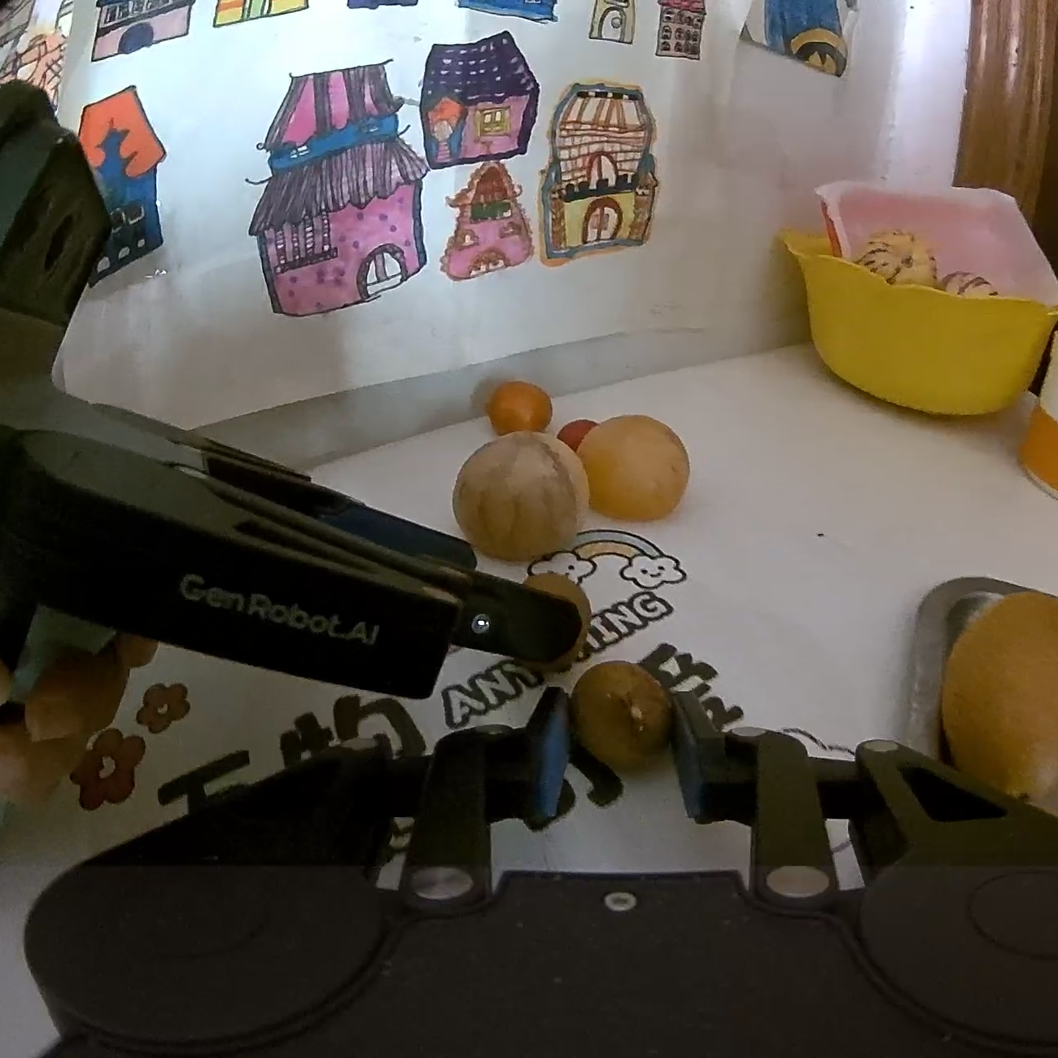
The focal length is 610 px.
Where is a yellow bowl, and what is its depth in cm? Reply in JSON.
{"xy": [919, 347], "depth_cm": 31.8}
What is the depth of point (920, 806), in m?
0.069
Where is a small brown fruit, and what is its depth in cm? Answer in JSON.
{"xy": [620, 706], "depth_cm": 13.3}
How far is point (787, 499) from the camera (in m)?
0.279
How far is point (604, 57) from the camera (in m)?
0.237
